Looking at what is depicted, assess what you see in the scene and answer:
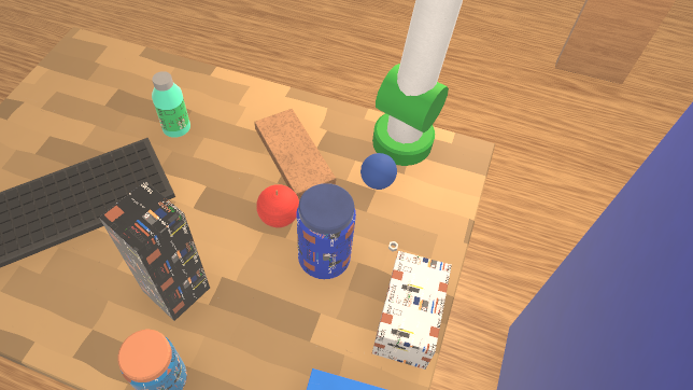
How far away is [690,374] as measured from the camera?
0.566 metres

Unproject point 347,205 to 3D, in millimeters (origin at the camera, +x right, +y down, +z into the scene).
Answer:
(0, 13, 699)

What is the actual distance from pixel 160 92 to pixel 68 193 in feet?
0.701

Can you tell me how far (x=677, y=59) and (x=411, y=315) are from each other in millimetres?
1888

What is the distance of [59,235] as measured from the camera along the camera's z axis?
78.9 cm

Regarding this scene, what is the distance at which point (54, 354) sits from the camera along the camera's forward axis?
27.62 inches

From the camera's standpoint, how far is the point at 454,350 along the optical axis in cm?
141.7

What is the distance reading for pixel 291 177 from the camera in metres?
0.866

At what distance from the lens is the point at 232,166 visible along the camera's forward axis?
89.8 centimetres

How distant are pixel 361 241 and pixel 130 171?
1.255 ft

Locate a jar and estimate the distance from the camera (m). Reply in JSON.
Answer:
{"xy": [325, 231], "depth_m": 0.681}

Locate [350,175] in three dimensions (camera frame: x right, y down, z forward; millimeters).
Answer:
(5, -32, 900)

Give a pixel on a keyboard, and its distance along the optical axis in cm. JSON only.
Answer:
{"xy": [37, 213], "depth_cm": 80.6}

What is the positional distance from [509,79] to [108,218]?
1.683 m

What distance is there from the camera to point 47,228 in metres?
0.791

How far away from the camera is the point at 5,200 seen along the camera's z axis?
0.817 m
